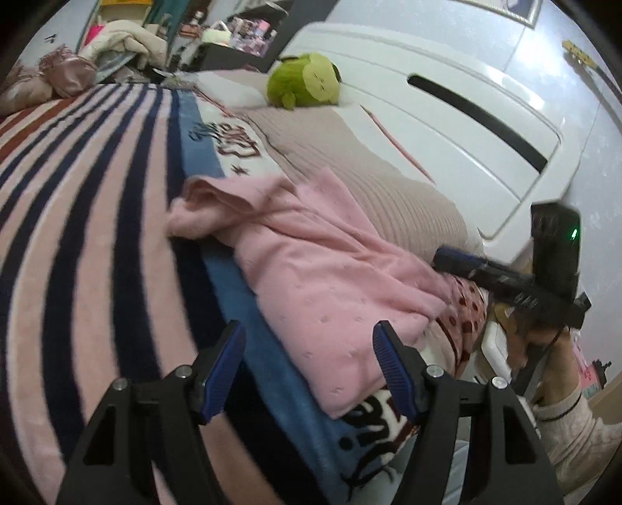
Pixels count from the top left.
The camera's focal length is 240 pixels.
depth to the spot at (443, 174) (centimetres):
59
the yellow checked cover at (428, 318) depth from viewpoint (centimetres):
No yellow checked cover in view.
ribbed beige pillow pixel:
(373, 183)
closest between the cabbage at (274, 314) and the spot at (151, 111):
No cabbage visible.
